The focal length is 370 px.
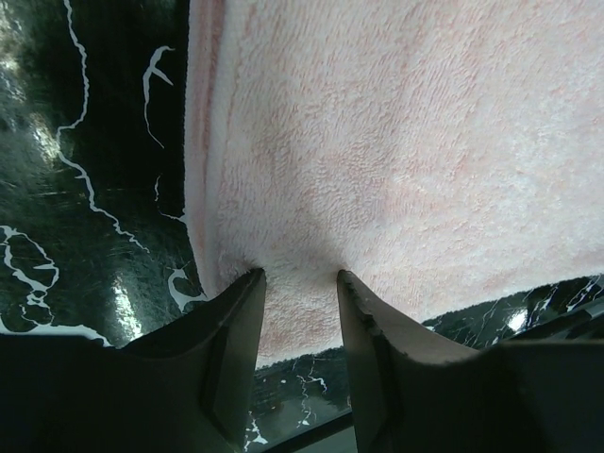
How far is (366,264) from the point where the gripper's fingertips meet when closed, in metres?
0.031

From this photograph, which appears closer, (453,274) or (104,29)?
(104,29)

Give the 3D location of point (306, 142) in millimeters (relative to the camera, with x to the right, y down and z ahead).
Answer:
(1, -28, 118)

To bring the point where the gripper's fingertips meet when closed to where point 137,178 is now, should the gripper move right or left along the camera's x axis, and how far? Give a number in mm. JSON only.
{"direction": "left", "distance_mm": 48}

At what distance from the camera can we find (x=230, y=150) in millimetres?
111

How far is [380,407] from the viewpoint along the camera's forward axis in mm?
66

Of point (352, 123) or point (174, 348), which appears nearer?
point (174, 348)

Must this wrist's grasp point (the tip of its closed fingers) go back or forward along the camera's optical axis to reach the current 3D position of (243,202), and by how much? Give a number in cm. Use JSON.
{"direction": "back", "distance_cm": 2.8}

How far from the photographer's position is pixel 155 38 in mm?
90

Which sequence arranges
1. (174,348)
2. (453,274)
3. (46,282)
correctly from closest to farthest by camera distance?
(174,348), (46,282), (453,274)

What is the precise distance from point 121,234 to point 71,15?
0.063 metres

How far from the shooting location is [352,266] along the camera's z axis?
0.512 ft

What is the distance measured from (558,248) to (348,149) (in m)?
0.164

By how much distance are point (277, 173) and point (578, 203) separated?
0.565 feet

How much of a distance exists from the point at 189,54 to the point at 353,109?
5.3 cm

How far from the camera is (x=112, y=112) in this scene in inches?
3.79

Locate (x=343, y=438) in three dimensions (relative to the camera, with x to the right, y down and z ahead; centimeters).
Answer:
(3.5, 18.7, 32.7)

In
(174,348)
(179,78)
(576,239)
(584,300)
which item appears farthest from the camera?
(584,300)

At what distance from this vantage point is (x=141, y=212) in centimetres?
11.7

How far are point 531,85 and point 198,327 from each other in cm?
15.0

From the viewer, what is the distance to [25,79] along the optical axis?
0.278 feet

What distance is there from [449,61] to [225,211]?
0.092 meters

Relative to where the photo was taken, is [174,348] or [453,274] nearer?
[174,348]

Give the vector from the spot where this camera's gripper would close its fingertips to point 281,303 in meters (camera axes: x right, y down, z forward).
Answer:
(-0.007, 0.011, 0.003)

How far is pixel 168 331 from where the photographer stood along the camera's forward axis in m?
0.079

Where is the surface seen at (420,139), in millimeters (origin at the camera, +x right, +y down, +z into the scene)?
(43, -34, 135)

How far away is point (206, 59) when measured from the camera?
0.095 m
